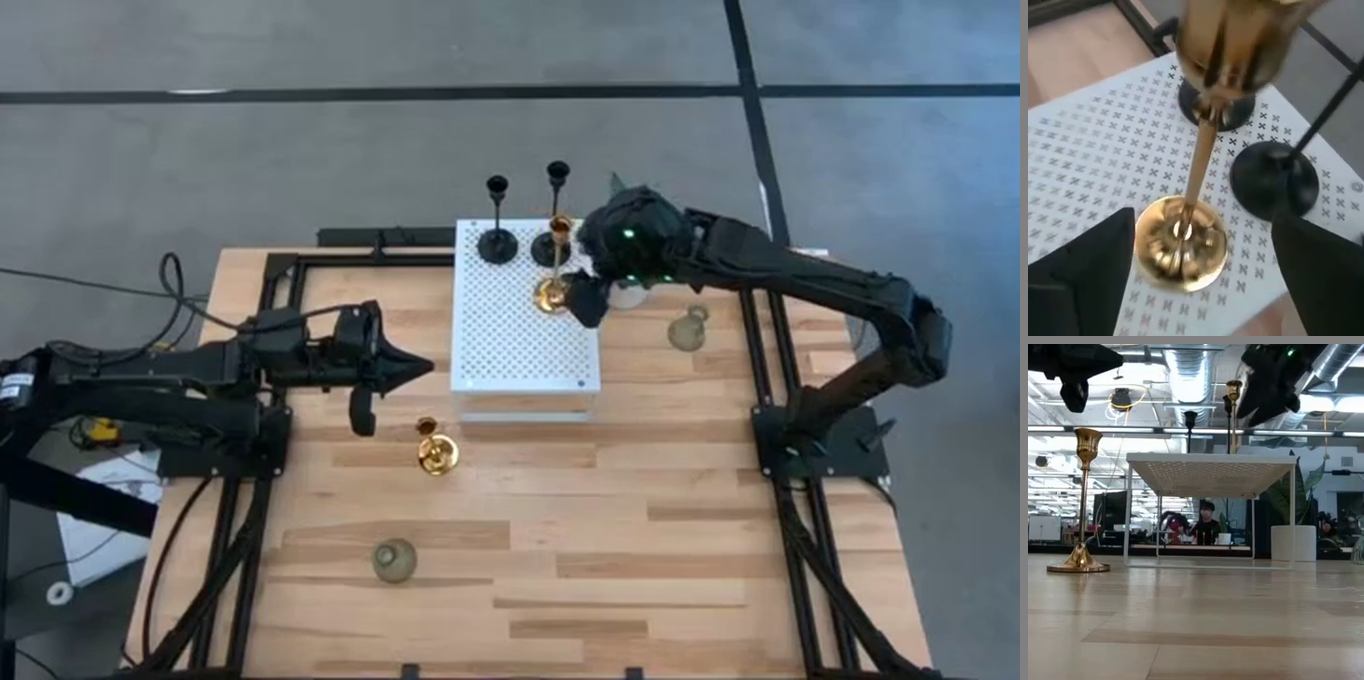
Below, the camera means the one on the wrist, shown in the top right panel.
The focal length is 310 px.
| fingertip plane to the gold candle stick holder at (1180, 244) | 72 millimeters |
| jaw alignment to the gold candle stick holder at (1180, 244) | Left: 8 millimeters, down: 59 millimeters |
